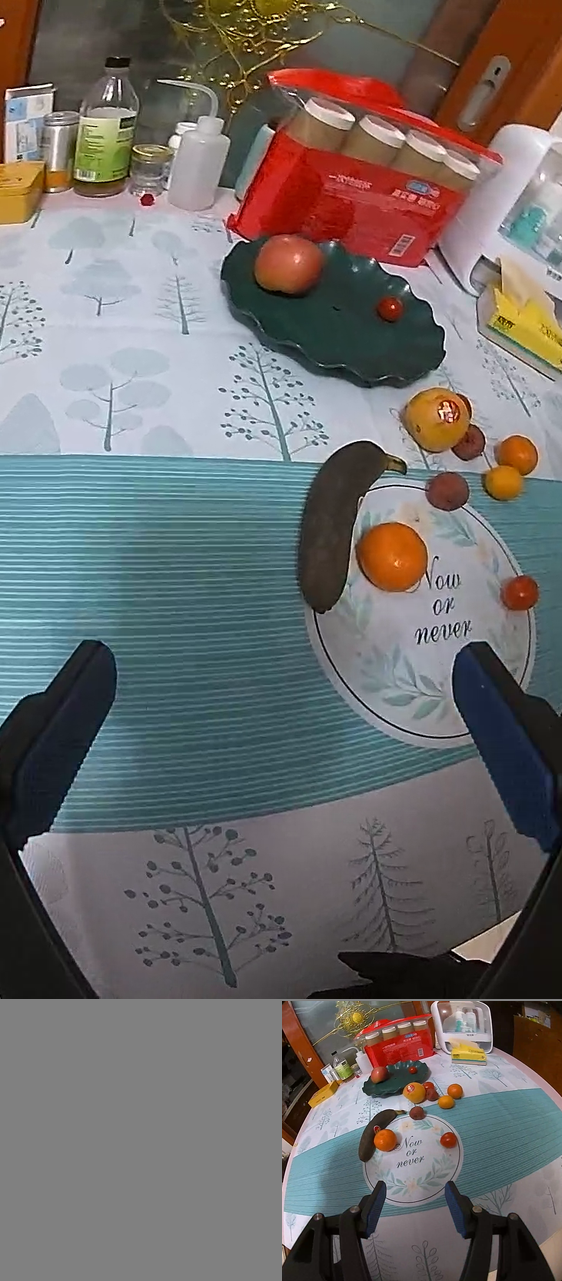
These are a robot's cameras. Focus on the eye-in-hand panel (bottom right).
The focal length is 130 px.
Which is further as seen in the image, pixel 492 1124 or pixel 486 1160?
pixel 492 1124

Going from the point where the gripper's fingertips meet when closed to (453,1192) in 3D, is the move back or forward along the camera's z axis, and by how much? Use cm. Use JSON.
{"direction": "back", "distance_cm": 3.0}

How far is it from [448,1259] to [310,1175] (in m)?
0.395

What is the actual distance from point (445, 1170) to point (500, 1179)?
0.330 feet

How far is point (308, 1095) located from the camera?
120.2cm

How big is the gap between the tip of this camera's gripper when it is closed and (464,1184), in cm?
10.7

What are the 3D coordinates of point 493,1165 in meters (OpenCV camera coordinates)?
(0.127, 0.042, 0.205)

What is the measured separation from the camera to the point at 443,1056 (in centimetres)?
50.8

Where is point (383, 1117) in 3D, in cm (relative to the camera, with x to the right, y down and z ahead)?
(-8.9, -5.6, 29.4)

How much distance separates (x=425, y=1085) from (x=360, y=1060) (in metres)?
0.428

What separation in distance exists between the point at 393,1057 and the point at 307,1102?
153.9 centimetres

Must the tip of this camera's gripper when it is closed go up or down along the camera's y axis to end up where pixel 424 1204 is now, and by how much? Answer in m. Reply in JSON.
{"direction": "down", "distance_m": 0.056}

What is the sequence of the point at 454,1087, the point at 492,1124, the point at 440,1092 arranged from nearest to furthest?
the point at 492,1124 → the point at 454,1087 → the point at 440,1092

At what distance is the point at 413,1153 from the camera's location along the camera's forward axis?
0.250 metres

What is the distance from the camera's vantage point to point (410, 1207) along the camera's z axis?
7.61 inches

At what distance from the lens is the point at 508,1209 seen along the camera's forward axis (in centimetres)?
15.6

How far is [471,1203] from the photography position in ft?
0.272

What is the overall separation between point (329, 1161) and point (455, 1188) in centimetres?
32.8

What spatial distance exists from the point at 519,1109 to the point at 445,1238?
33.2 centimetres

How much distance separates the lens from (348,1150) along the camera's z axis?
29.1 centimetres

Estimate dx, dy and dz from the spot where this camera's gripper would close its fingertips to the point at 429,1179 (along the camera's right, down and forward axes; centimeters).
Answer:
(1.8, 2.0, 8.9)

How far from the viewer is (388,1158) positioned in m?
0.254

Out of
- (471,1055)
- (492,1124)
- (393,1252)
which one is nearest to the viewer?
(393,1252)

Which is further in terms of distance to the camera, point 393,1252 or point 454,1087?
point 454,1087

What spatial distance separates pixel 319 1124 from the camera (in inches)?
16.00

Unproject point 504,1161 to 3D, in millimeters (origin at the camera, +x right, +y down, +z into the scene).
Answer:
(151, 35, 204)

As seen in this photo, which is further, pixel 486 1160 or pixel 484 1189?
pixel 486 1160
